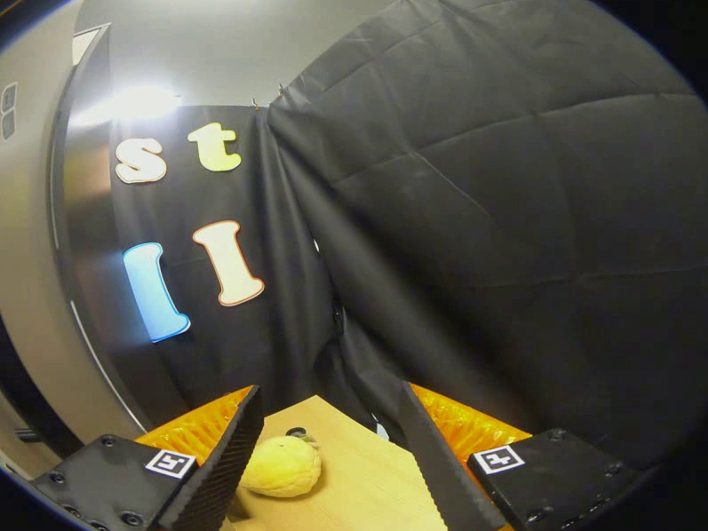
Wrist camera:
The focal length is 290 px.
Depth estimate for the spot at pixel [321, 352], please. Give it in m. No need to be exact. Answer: 0.99
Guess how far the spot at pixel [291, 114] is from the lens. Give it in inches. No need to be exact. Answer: 39
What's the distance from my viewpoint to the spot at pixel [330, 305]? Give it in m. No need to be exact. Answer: 1.03
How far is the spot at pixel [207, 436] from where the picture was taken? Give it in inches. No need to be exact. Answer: 3
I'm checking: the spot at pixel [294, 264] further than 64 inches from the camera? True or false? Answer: False.
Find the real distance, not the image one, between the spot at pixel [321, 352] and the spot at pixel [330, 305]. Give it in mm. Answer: 202
